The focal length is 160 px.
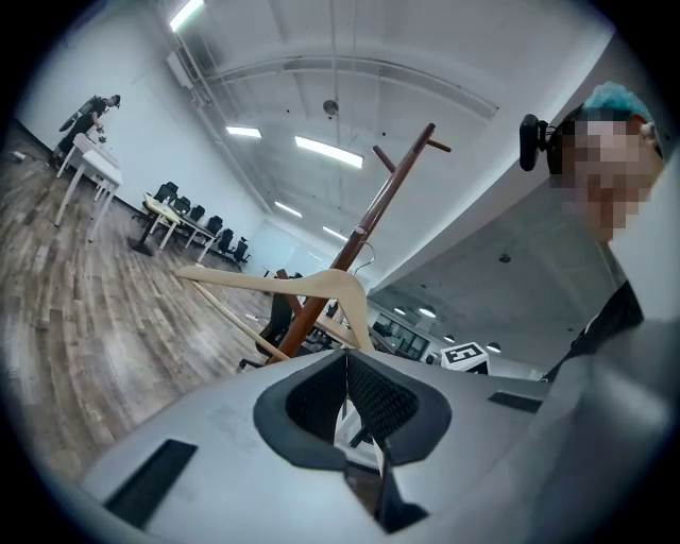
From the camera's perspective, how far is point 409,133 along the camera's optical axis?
1771 mm

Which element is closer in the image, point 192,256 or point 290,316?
point 290,316

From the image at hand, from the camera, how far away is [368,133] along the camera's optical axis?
2131 mm

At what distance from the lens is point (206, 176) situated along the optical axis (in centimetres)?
346.3

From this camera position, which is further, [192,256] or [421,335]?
[421,335]

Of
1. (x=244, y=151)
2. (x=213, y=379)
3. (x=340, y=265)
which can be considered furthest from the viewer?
(x=244, y=151)

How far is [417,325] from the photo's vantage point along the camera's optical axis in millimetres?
5128

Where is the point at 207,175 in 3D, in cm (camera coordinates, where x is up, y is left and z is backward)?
(280.4, 393.3, -347.2)

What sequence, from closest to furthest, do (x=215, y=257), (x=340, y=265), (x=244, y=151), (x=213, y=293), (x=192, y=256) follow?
(x=340, y=265)
(x=213, y=293)
(x=192, y=256)
(x=244, y=151)
(x=215, y=257)

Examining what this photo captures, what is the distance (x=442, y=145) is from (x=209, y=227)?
6336 millimetres

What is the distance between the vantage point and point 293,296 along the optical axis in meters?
0.28

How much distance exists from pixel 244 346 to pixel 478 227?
2.67 m

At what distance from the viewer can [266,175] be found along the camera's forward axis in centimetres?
481.4

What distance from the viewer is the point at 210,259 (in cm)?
398.4

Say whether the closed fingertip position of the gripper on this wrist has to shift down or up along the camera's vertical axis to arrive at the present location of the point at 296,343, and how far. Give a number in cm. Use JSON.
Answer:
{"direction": "down", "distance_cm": 7.4}

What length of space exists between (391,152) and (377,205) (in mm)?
2754

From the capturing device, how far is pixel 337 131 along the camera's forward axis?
226.9cm

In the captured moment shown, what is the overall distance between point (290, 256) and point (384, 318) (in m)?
3.85

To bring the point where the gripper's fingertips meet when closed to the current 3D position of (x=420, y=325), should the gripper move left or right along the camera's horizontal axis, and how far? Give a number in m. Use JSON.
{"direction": "right", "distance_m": 2.726}

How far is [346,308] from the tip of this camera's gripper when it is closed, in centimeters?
12.3

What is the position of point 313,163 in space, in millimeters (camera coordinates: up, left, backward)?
(2534, 653, -3311)

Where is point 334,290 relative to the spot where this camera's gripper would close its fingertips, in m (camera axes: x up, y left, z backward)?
(0.025, 0.019, -0.126)

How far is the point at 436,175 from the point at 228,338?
3.67m

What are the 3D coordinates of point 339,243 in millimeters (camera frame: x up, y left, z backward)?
(963, 85, -5571)

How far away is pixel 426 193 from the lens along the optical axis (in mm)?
2498

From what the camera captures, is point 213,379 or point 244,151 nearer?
point 213,379

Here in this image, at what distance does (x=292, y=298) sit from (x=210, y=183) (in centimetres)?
585.4
